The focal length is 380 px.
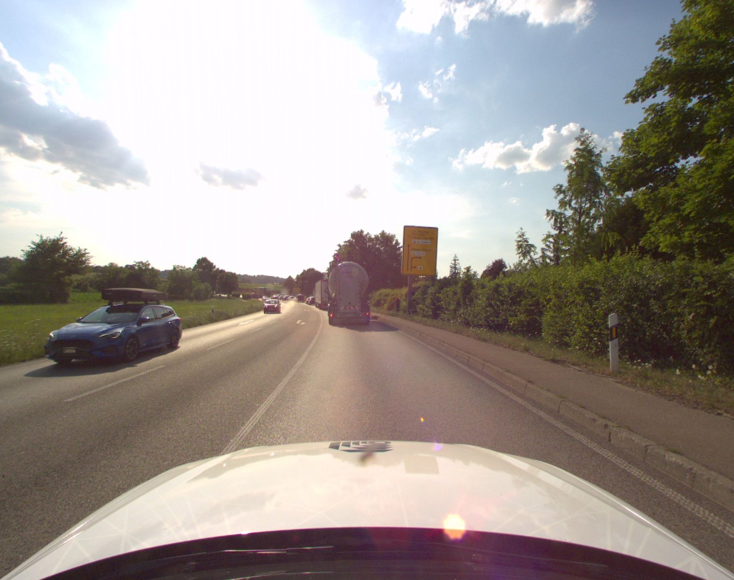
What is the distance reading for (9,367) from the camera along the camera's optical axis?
8.76 meters

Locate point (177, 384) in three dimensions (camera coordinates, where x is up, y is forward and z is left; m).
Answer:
(-1.72, 6.84, 3.50)

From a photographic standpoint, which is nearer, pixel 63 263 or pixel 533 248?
pixel 533 248

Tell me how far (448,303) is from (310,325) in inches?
328

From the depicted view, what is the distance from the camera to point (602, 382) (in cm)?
616

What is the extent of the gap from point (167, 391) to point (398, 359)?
5401mm

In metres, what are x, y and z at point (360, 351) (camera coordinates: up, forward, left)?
(-1.79, 11.15, 0.21)

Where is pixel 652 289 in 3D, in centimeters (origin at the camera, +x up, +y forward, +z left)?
(1, 709, -518)

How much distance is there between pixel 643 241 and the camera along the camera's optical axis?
9.28m

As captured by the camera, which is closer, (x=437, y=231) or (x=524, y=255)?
(x=524, y=255)

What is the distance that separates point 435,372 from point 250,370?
402 centimetres

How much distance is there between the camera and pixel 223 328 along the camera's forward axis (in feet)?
67.1

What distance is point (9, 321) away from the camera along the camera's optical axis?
18973 mm

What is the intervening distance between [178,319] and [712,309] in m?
13.3

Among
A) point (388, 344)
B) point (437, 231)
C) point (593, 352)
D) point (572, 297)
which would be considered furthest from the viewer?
point (437, 231)

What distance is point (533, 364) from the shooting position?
7892 millimetres

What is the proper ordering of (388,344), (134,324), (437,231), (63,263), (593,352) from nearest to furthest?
(593,352) → (134,324) → (388,344) → (437,231) → (63,263)

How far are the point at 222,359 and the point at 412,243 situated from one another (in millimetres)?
19827

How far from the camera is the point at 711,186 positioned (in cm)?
737

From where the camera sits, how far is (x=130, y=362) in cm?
933

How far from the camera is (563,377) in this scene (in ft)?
21.7

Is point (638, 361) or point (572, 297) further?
point (572, 297)

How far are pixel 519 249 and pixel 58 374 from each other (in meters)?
17.9
